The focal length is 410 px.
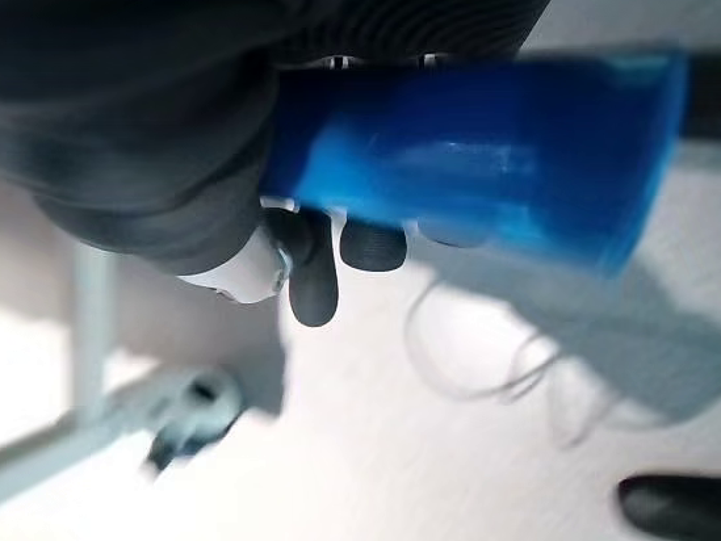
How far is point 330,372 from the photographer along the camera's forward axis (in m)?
0.509

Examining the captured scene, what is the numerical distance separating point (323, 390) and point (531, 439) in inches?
9.27

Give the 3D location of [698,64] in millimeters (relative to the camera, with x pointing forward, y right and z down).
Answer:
(365, 275, -168)

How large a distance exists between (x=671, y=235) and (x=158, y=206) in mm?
459

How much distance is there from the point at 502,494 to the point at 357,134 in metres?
0.499

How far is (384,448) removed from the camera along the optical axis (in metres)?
0.501

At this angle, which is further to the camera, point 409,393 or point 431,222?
point 409,393

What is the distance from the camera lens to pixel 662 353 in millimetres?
413

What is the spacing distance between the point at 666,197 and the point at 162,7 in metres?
0.461

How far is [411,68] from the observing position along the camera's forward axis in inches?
3.21

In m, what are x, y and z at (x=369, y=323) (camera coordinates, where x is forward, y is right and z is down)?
(0.488, 0.010, 0.062)

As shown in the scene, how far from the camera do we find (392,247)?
5.28 inches

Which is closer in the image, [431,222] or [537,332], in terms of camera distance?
[431,222]

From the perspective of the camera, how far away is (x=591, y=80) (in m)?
0.073

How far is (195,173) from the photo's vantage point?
0.200 feet

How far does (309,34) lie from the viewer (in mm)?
71

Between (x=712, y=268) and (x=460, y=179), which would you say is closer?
(x=460, y=179)

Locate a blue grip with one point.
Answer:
[487, 160]
